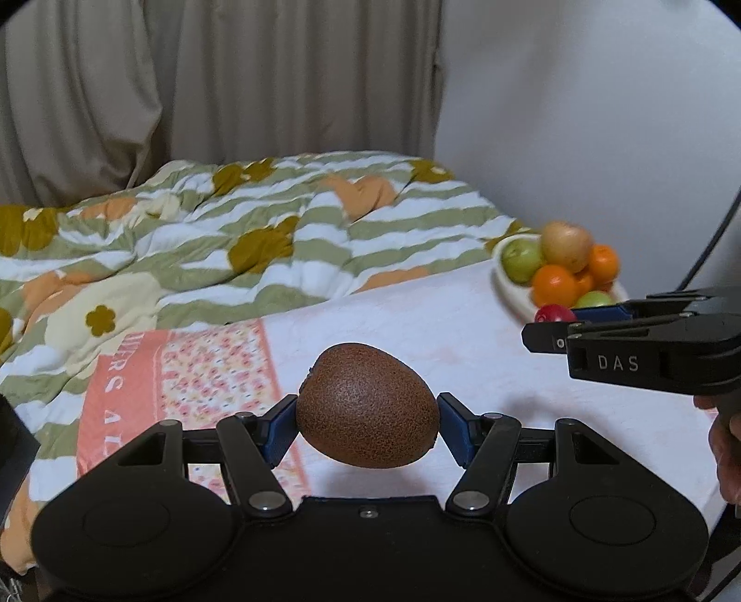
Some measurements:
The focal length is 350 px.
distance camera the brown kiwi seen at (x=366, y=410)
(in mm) 130
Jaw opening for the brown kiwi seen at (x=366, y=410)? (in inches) 2.4
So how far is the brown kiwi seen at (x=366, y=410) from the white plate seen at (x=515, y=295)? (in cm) 28.1
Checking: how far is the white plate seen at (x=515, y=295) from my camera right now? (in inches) 13.9
